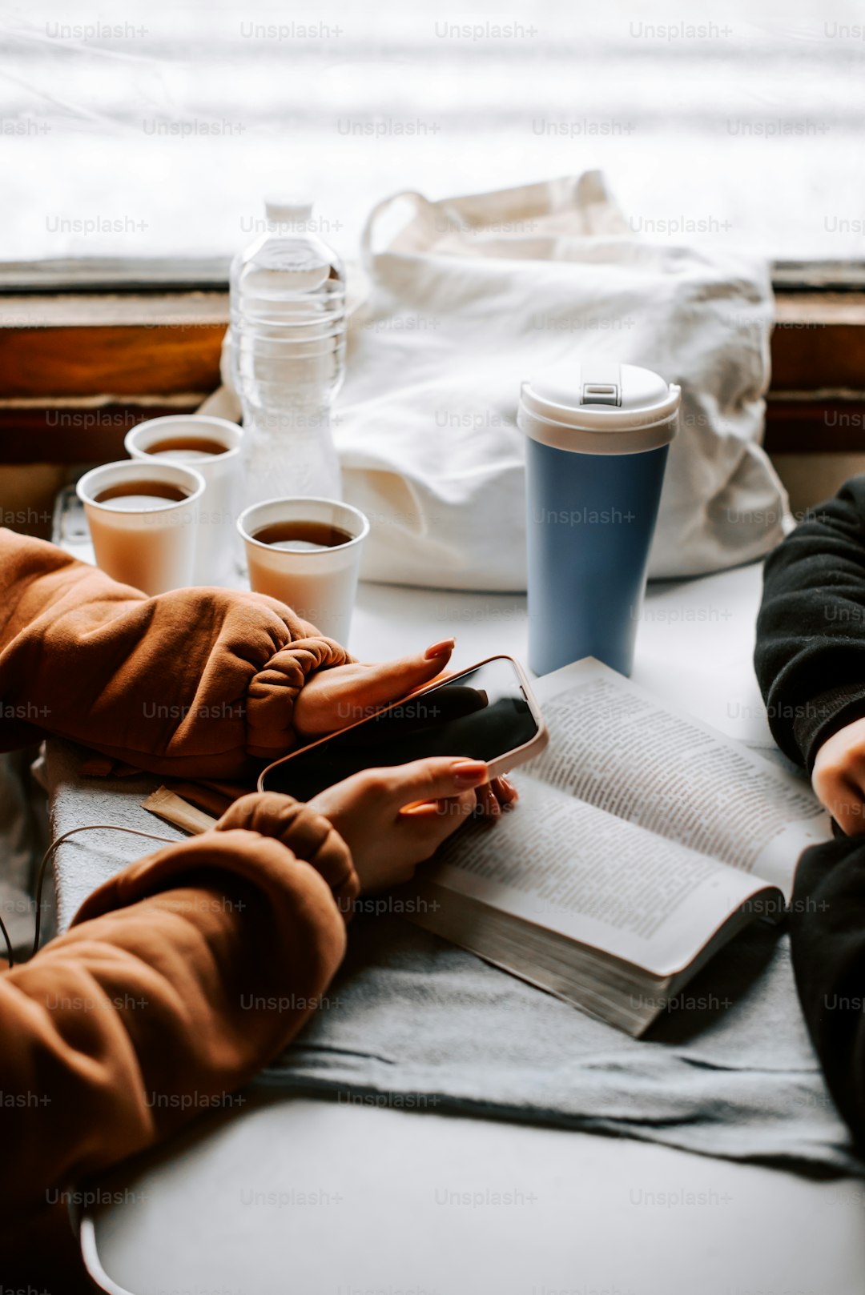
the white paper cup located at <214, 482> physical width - 6.7 cm
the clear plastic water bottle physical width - 7.1 cm
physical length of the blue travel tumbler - 16.4 cm
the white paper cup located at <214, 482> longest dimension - 10.5 cm
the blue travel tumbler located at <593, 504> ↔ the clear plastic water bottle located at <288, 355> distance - 26.2 cm
